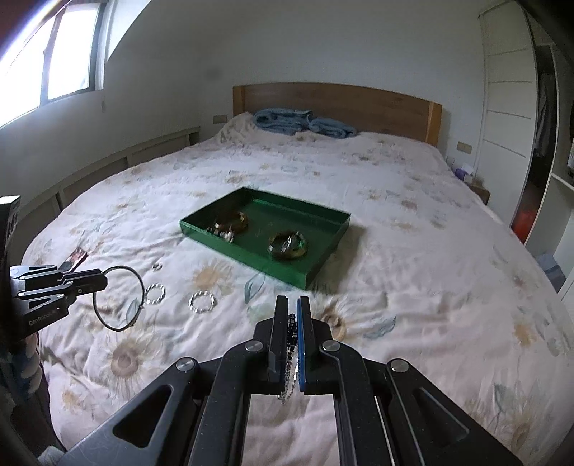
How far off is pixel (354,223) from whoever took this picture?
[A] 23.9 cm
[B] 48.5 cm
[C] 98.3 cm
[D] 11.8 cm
[B] 48.5 cm
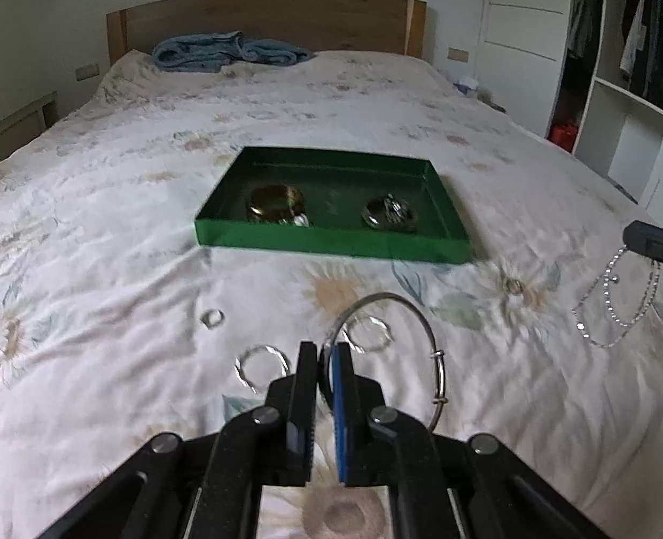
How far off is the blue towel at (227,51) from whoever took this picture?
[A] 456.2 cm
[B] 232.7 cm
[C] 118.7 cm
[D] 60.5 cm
[C] 118.7 cm
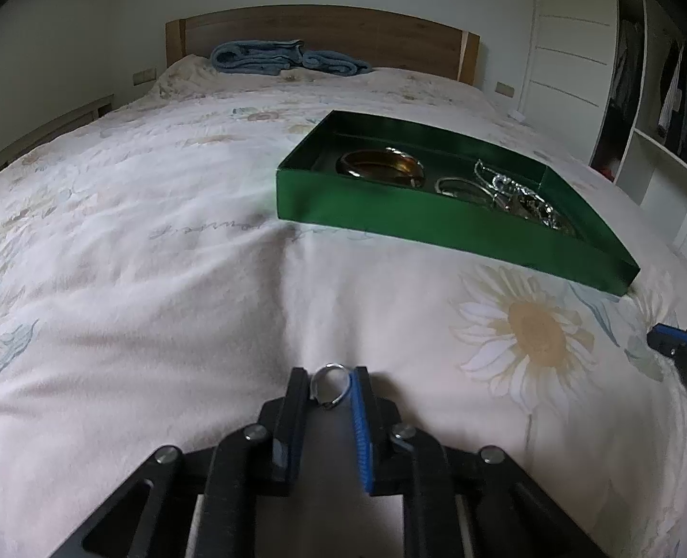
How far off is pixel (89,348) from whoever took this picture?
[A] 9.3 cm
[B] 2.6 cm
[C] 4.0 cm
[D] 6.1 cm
[A] 9.3 cm
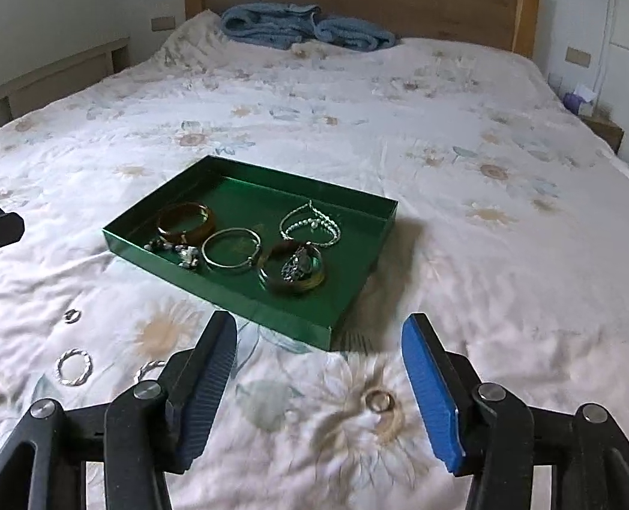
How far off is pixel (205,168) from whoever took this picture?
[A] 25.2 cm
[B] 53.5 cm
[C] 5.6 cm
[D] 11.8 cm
[B] 53.5 cm
